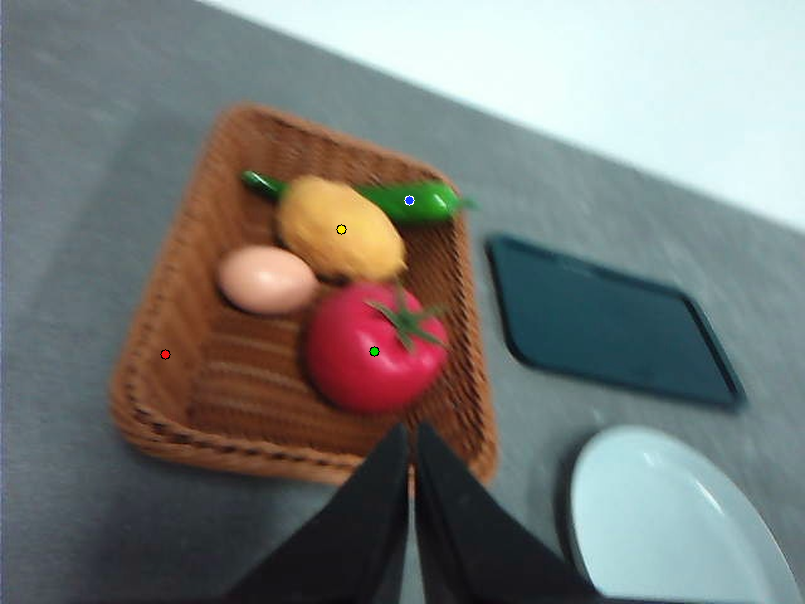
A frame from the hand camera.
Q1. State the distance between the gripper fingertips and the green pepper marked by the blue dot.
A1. 328 mm, roughly.

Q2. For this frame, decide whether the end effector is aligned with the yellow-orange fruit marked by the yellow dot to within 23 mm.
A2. no

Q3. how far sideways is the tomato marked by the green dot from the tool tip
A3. 21 mm left, approximately.

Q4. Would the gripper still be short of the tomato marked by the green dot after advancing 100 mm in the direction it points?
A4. yes

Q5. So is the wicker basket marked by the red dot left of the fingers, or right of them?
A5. Left, that's it.

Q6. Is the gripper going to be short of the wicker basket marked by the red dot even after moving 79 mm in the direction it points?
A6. yes

